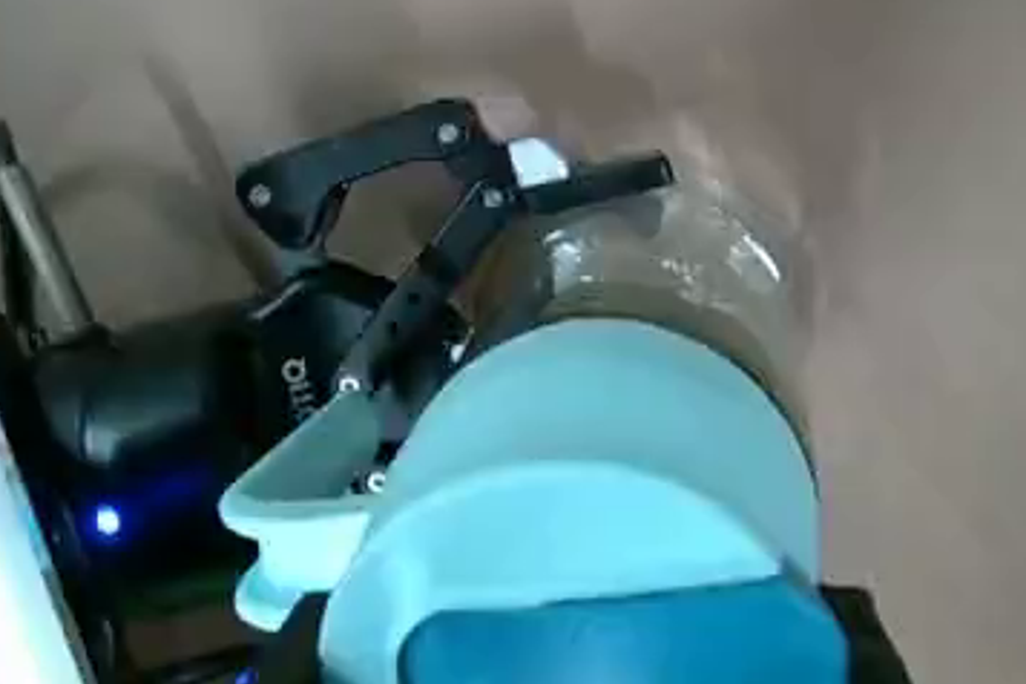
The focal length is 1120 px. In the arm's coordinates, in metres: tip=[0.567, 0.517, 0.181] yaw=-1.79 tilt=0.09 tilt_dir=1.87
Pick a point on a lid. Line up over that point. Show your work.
Lid: pixel (590, 487)
Where the gripper would land: (592, 624)
Gap right in the picture ≈ 0.004 m
Gap up in the picture ≈ 0.033 m
Picture right, in the arm's axes = (cos(yaw), sin(yaw)) = (cos(-1.79), sin(-1.79)) = (-0.217, -0.976)
Picture up, in the arm's axes = (-sin(yaw), cos(yaw)) = (0.976, -0.217)
Move = gap right · picture right + gap up · picture up = 0.004 · (-0.217, -0.976) + 0.033 · (0.976, -0.217) = (0.031, -0.011) m
New position = tip + move = (0.567, 0.517) + (0.031, -0.011) = (0.598, 0.506) m
Length of the move = √(0.031² + (-0.011)²) = 0.033 m
Already lined up (within 0.02 m)? 0.033 ≥ 0.02, so no
